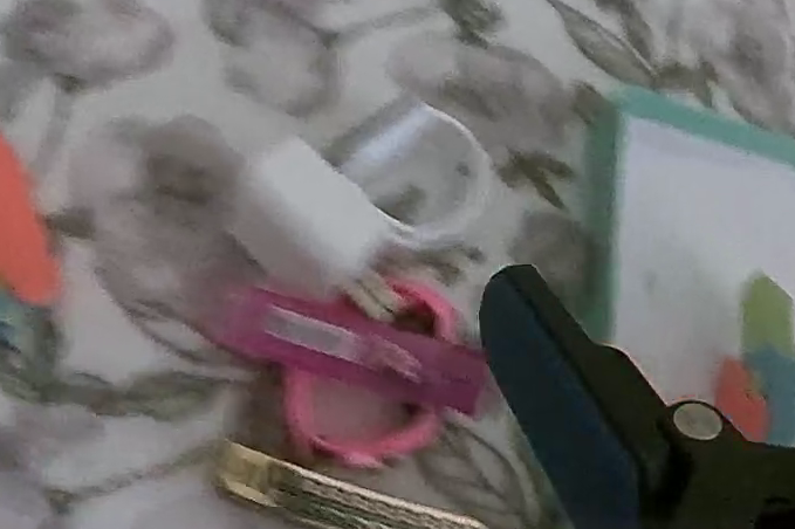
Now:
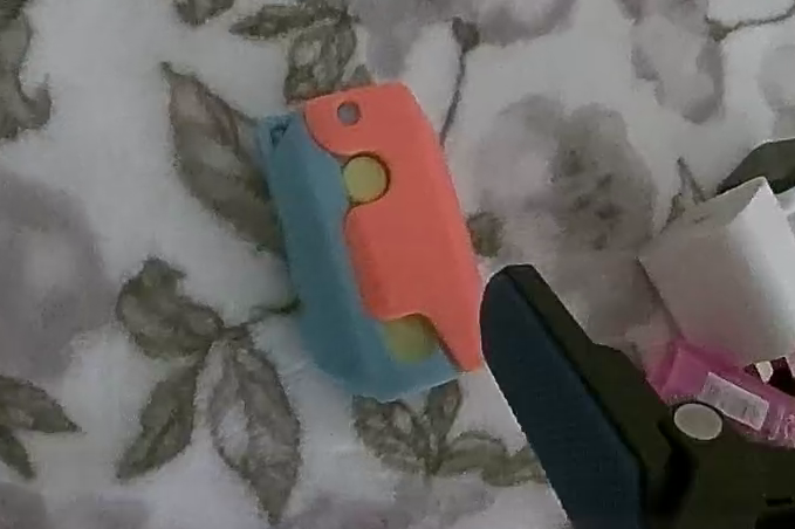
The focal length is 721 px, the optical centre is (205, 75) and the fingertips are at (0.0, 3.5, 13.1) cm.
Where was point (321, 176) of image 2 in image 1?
out of view
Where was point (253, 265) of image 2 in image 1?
out of view
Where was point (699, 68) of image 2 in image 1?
[309, 70]
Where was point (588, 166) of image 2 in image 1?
[175, 163]
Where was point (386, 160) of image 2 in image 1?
out of view
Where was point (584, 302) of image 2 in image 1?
[171, 269]
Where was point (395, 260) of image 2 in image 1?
out of view
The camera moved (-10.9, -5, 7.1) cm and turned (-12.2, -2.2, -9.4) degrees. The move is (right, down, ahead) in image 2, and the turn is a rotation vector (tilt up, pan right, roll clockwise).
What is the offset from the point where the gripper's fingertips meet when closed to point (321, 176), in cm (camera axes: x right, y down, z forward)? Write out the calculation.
Same point in image 1: out of view, so can't triangulate
Depth by eye ~ 15.5 cm
Right of the camera = (x - centre x) * depth / focal length = (321 - 205) * 15.5 / 721 = 2.5 cm
Down from the camera = (y - centre y) * depth / focal length = (176 - 75) * 15.5 / 721 = 2.2 cm
From the fingertips = (right, down, depth) - fingertips = (2.5, 2.2, 15.5) - (0.0, 3.5, 13.1) = (2.5, -1.3, 2.4) cm
Would the fingertips close on that exact spot? no
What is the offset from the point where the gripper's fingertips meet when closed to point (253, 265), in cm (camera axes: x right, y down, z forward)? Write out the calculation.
Same point in image 1: out of view, so can't triangulate
Depth by eye ~ 16.4 cm
Right of the camera = (x - centre x) * depth / focal length = (253 - 205) * 16.4 / 721 = 1.1 cm
Down from the camera = (y - centre y) * depth / focal length = (265 - 75) * 16.4 / 721 = 4.3 cm
From the fingertips = (right, down, depth) - fingertips = (1.1, 4.3, 16.4) - (0.0, 3.5, 13.1) = (1.1, 0.8, 3.3) cm
Would the fingertips close on that exact spot? no
